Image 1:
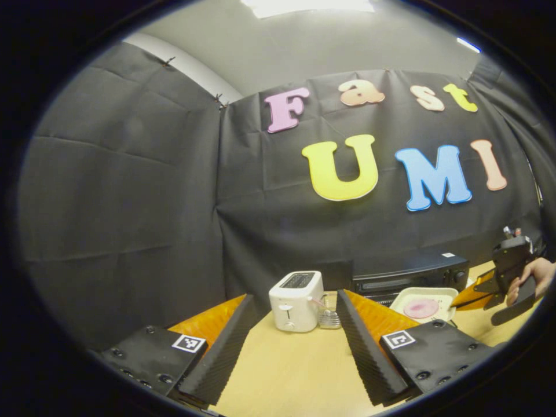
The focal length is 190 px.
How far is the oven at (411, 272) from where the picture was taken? The depth is 34.4 centimeters.
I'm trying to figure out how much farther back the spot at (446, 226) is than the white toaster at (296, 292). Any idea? Roughly 8.9 centimeters.
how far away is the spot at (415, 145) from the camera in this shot 65.1 centimeters from the camera.
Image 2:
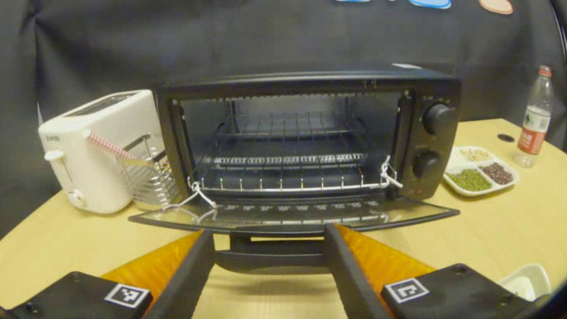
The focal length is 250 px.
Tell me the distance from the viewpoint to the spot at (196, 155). 30.9 centimeters from the camera.
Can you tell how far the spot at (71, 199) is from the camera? Roughly 28.6 centimeters from the viewpoint.
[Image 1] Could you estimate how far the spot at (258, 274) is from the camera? Depth: 87.0 centimeters.
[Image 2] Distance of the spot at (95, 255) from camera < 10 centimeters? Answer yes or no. No
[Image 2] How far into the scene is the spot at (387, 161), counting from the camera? 29.0 centimeters.
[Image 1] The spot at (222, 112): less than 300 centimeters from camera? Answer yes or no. Yes
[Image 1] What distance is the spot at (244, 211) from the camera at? I'd say 90.0 centimeters.
